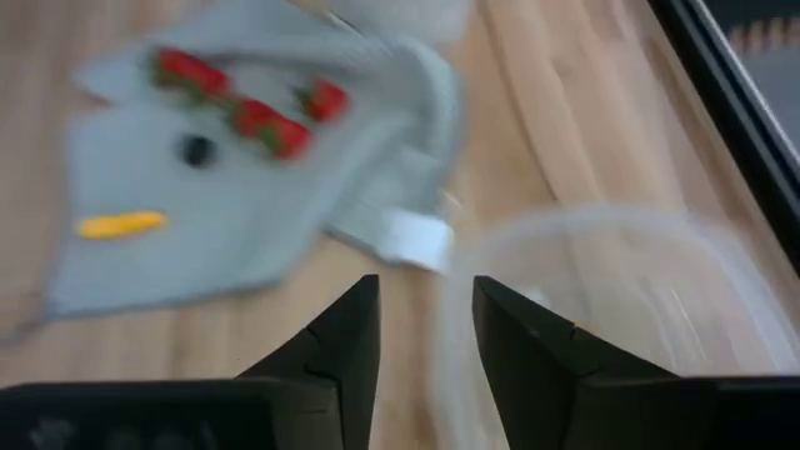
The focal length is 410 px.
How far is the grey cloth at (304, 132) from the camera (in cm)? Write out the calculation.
Physical size ≈ 31.3 cm
Opposite edges: (69, 177), (459, 104)
Apparent size = √((459 - 69)² + (177 - 104)²) = 397 px
Depth = focal length × physical size / apparent size = 410 × 31.3 / 397 = 32.3 cm
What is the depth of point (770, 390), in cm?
3.5
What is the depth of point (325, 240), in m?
0.290
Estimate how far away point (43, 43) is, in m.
0.407
